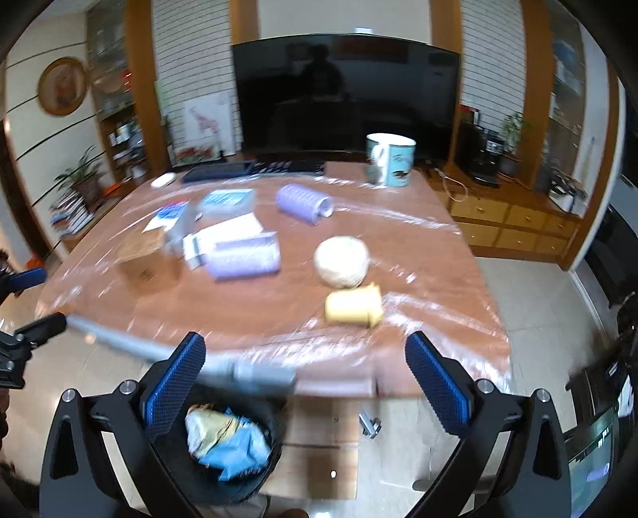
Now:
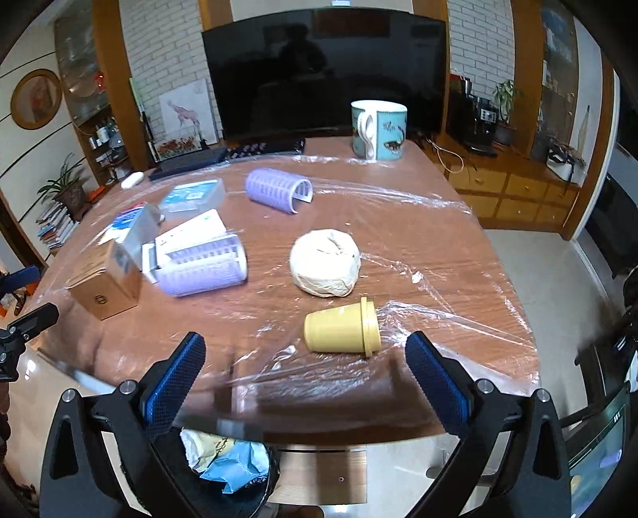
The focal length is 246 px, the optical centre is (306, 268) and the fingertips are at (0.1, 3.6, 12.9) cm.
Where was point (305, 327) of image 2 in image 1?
[326, 302]
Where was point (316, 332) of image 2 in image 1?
[334, 306]
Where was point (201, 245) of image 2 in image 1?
[245, 238]
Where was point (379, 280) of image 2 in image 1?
[381, 278]
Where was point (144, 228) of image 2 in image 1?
[186, 222]
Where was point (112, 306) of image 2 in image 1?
[155, 283]
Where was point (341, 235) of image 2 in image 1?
[356, 242]
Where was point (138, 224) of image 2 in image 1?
[183, 217]
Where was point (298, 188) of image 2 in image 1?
[321, 204]
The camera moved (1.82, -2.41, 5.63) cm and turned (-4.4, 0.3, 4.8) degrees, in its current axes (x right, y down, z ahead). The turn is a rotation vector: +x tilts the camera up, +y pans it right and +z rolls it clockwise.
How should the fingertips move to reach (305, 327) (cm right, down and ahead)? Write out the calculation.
Match in image 1: (326, 302)
Lens distortion: small
Corrected for the turn = (326, 302) rotated by (4.4, -0.3, -4.8) degrees = (327, 281)
Parallax in y = 281 - 327 = -46 px
Pixels from centre = 281 - 268 = 13 px
Depth = (focal length · move down - pixels from centre · move ahead) / parallax = (246 · (-2.41) - 13 · 5.63) / (-46) = (-592.86 - 73.19) / (-46) = -666.05 / (-46) = 14.5 cm
Right of the camera = (x - centre x) · depth / focal length = (305 - 306) · 14.5 / 246 = -0.1 cm
Down from the camera = (y - centre y) · depth / focal length = (327 - 268) · 14.5 / 246 = 3.5 cm
From the fingertips = (right, down, depth) - fingertips = (-0.1, 3.5, 14.5) - (0.1, 3.6, 12.9) = (-0.2, -0.1, 1.6) cm
Between the fingers? no
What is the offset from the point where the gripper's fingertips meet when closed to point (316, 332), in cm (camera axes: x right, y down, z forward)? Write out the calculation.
Match in image 1: (334, 306)
Lens distortion: small
Corrected for the turn = (334, 306) rotated by (4.4, -0.3, -4.8) degrees = (335, 284)
Parallax in y = 284 - 332 = -48 px
Pixels from centre = 284 - 268 = 16 px
Depth = (focal length · move down - pixels from centre · move ahead) / parallax = (246 · (-2.41) - 16 · 5.63) / (-48) = (-592.86 - 90.08) / (-48) = -682.94 / (-48) = 14.2 cm
Right of the camera = (x - centre x) · depth / focal length = (316 - 306) · 14.2 / 246 = 0.6 cm
Down from the camera = (y - centre y) · depth / focal length = (332 - 268) · 14.2 / 246 = 3.7 cm
From the fingertips = (right, down, depth) - fingertips = (0.6, 3.7, 14.2) - (0.1, 3.6, 12.9) = (0.5, 0.1, 1.3) cm
Between the fingers? maybe
